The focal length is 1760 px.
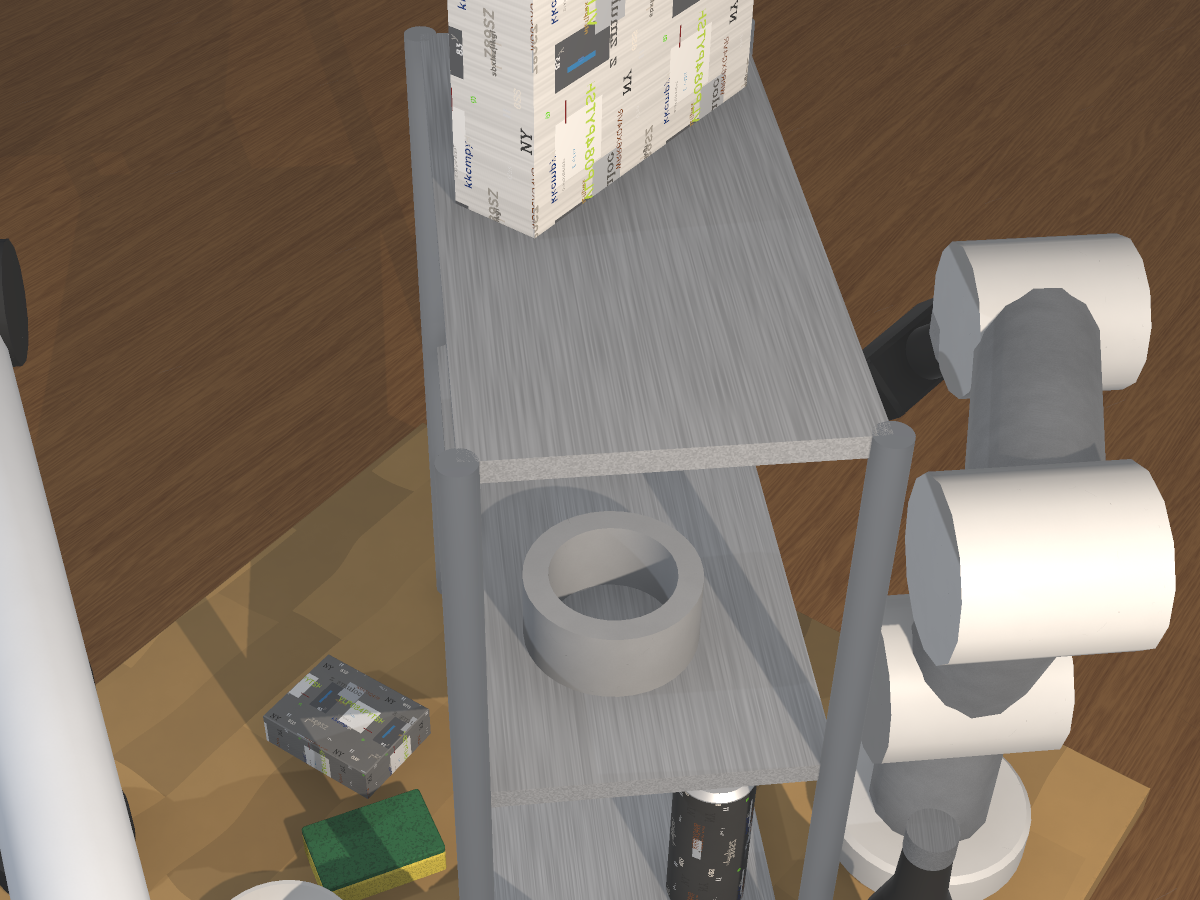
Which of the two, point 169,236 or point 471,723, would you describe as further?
point 169,236

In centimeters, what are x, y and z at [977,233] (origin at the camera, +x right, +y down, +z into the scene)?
(64.0, -36.7, 298.3)

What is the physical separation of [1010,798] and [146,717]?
639 mm

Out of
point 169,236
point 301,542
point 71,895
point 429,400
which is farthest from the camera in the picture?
point 169,236

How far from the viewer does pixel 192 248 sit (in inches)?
114.40

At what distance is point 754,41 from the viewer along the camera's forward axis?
11.417ft

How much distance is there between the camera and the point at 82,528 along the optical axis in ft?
7.87

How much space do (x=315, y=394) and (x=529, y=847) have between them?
1.49m

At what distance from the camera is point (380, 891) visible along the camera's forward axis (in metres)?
1.21

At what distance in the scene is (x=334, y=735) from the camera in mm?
1281

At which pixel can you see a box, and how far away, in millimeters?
[347, 725], 1289 millimeters

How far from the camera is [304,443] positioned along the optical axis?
8.338ft

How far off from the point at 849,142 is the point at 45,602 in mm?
2527

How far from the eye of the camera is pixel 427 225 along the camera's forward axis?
3.920 feet

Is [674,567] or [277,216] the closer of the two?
[674,567]

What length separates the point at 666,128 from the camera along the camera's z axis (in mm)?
1009

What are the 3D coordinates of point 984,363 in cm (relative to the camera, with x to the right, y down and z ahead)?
(24.9, -5.6, 113.8)

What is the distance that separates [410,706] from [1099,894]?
40.40 inches
